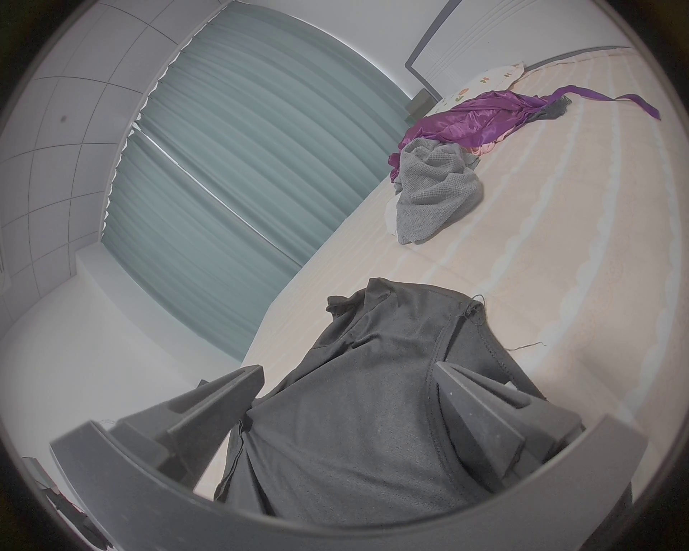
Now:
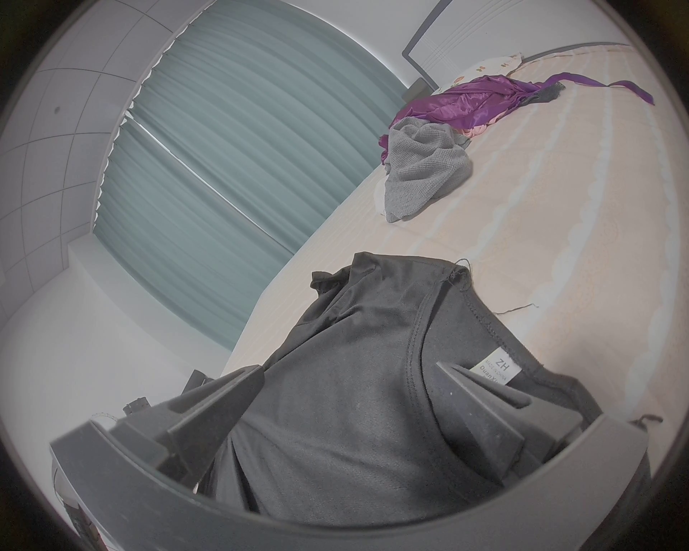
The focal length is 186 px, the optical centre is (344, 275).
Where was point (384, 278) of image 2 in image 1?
[400, 306]
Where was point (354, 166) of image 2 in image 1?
[360, 179]
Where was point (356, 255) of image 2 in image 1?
[371, 280]
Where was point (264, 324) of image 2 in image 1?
[275, 339]
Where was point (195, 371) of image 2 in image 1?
[202, 381]
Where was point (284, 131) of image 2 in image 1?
[290, 145]
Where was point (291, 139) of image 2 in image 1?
[297, 152]
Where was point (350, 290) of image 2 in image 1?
[367, 316]
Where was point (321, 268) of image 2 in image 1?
[335, 289]
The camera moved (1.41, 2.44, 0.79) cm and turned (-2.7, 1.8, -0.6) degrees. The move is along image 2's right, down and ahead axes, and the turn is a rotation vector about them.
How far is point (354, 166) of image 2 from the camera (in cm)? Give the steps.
In image 1: (360, 179)
Lens distortion: too large to triangulate
Estimated depth ~ 133.4 cm
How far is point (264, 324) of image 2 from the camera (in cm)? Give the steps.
In image 1: (275, 339)
Lens distortion: small
Without the rotation = (275, 339) rotated by (2.7, -1.8, 0.6) degrees = (269, 329)
Shift in x = 269 - 264 = 5 px, too small to triangulate
Estimated depth ~ 61.7 cm
